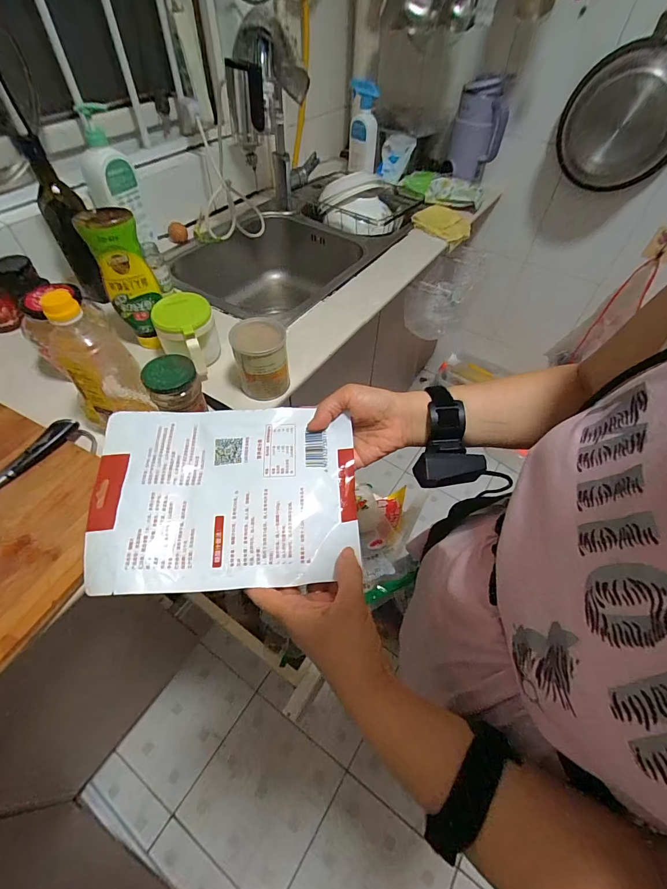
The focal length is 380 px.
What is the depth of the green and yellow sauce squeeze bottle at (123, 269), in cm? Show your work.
Endpoints: (95, 209), (160, 347)
True span ≈ 25.1 cm
Apparent span = √((160 - 95)² + (347 - 209)²) = 153 px
Depth = focal length · true span / apparent span = 380 · 25.1 / 153 = 62.3 cm
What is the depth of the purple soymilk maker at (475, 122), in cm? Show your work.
Endpoints: (493, 74), (465, 180)
True span ≈ 31.7 cm
Apparent span = √((493 - 465)² + (180 - 74)²) = 110 px
Depth = focal length · true span / apparent span = 380 · 31.7 / 110 = 109.5 cm
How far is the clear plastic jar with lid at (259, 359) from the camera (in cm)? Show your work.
Endpoints: (259, 317), (259, 401)
True span ≈ 13.6 cm
Apparent span = 401 - 317 = 84 px
Depth = focal length · true span / apparent span = 380 · 13.6 / 84 = 61.5 cm
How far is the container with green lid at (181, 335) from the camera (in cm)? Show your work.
Endpoints: (171, 292), (204, 379)
True span ≈ 15.9 cm
Apparent span = √((204 - 171)² + (379 - 292)²) = 93 px
Depth = focal length · true span / apparent span = 380 · 15.9 / 93 = 65.0 cm
